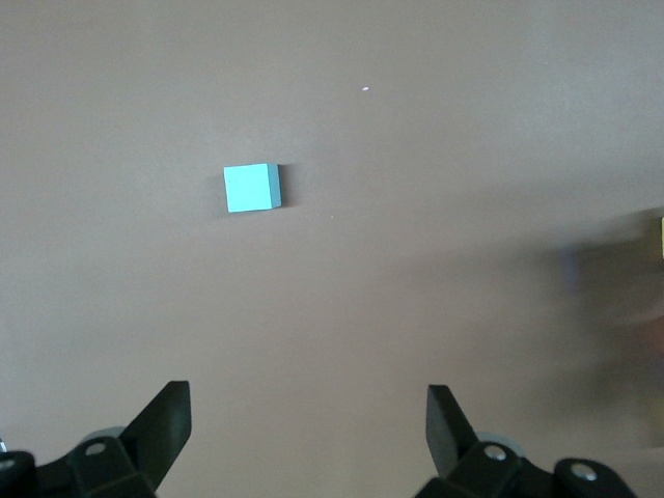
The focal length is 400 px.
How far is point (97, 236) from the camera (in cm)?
62.1
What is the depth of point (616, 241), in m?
0.551
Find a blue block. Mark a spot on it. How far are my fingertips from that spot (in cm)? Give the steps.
Where the fingertips would meet: pixel (309, 405), depth ~ 16.4 cm
Blue block: pixel (251, 189), depth ~ 52.4 cm
Ahead = object depth - fingertip depth = 52.4 - 16.4 = 36.0 cm
Right of the fingertips ~ -9.9 cm
Down from the fingertips ~ -14.6 cm
Straight-line distance = sqrt(ahead**2 + right**2 + down**2) = sqrt(36.0**2 + (-9.9)**2 + (-14.6)**2) = 40.1 cm
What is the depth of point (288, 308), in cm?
61.4
